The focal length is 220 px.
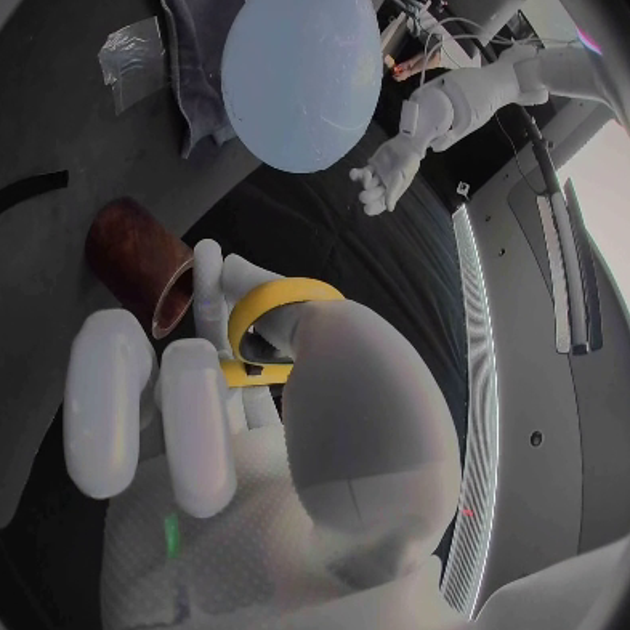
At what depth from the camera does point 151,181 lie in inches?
7.41

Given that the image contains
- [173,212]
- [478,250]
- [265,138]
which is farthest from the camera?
[478,250]

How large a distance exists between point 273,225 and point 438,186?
2.858m

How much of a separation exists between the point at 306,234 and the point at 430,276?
1082 mm

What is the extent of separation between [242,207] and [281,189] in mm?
247

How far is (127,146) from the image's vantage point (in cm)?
13.0

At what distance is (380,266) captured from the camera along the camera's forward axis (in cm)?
120.1

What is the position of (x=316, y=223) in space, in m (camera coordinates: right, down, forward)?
(0.013, -0.363, 1.039)

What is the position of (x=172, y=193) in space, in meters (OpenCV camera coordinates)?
(-0.192, -0.139, 0.237)

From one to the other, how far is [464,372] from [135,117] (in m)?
1.887

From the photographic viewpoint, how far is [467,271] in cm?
199.2

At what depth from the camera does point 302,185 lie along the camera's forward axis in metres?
1.089

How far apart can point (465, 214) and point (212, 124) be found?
10.832ft

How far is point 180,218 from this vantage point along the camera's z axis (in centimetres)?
29.0

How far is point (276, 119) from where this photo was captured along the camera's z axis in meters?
0.163

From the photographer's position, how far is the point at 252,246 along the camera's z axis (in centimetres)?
80.0

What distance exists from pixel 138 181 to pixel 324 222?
0.973 m

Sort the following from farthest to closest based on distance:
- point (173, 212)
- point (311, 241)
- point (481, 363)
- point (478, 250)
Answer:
point (478, 250) → point (481, 363) → point (311, 241) → point (173, 212)

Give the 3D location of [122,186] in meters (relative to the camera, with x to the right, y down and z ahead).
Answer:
(-0.192, -0.110, 0.149)

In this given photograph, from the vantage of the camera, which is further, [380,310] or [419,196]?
[419,196]

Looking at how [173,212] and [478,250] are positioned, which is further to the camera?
[478,250]

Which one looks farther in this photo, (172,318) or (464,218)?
(464,218)

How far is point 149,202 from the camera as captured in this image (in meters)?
0.204
